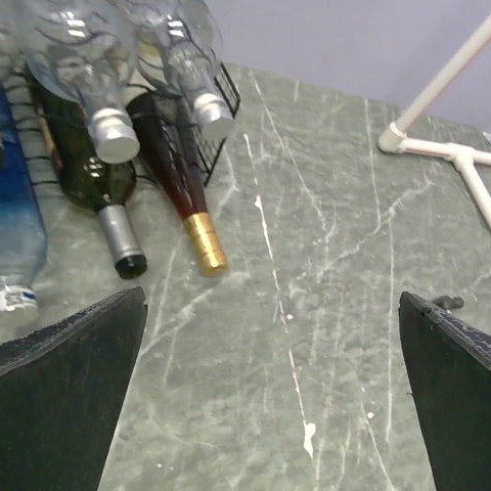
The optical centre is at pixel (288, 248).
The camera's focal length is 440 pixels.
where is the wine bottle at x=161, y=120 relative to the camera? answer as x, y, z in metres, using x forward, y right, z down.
0.499, -0.144, -0.145
